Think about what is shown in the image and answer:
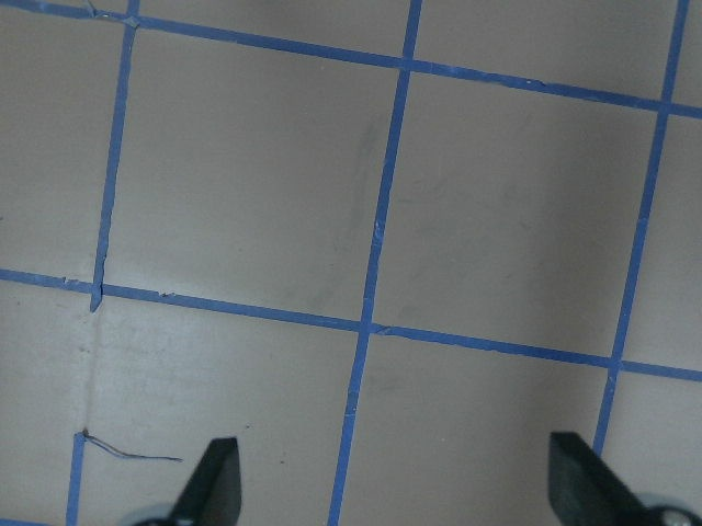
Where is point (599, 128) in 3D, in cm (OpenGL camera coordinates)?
(21.8, 11.8, -45.5)

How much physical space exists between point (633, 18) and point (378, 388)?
404mm

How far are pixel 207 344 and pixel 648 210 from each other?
42.3 centimetres

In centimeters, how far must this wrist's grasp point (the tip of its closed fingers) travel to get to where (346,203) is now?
31.8

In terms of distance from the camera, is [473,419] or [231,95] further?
[473,419]

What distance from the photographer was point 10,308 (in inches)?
18.13

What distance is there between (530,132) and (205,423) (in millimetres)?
400

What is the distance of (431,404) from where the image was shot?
47.6cm

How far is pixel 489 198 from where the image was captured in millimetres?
459

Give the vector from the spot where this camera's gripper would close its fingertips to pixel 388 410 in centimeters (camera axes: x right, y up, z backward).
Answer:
(1.9, -8.2, -31.6)

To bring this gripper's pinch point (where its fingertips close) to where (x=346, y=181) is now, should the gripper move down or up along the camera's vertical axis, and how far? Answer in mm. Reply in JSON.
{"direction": "up", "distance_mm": 130}

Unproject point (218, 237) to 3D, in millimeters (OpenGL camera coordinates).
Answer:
(-125, 20, -458)

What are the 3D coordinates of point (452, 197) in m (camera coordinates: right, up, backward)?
(0.086, 0.056, -0.459)

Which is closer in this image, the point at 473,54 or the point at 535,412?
the point at 473,54

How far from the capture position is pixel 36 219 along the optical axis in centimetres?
45.4

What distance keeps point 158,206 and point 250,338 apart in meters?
0.145

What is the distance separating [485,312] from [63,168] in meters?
0.403

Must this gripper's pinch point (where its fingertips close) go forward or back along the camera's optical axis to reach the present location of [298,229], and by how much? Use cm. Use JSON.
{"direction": "forward", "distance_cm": 29.9}

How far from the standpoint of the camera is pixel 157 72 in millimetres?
444

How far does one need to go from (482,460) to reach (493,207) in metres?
0.240

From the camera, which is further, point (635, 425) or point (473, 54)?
point (635, 425)

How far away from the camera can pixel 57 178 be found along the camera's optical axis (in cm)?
45.1

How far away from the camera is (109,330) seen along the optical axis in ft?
1.521

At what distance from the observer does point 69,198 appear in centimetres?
45.2

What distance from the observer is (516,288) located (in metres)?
0.467
